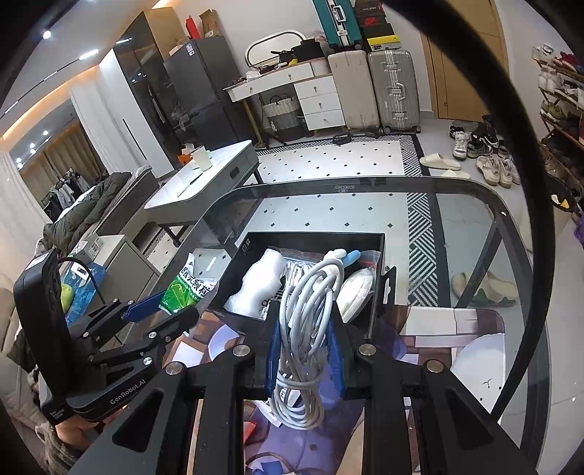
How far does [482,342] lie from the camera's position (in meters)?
0.174

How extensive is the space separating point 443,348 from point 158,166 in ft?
11.854

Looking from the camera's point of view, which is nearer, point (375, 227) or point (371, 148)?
point (375, 227)

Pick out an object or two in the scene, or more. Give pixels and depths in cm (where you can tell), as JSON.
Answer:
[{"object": "black box", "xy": [321, 238], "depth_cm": 25.9}, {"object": "coiled white cable", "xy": [310, 329]}]

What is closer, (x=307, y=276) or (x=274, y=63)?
(x=307, y=276)

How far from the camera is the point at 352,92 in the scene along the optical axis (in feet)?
4.559

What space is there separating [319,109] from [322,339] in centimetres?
194.2

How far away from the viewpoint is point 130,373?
0.316 ft

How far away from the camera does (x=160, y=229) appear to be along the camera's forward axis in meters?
1.626

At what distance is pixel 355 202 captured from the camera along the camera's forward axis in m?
1.064

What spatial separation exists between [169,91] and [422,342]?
9.658 feet

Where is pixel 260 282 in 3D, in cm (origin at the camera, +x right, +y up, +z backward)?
(-4.8, -3.3, -24.8)

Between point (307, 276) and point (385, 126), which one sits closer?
point (307, 276)

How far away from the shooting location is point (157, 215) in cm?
109.3

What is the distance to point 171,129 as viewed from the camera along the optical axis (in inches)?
83.32

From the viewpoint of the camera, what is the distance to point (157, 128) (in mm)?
2089

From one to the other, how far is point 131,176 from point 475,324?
219.6 cm

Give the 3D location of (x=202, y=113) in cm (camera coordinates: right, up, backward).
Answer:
(-103.4, 144.7, -181.0)
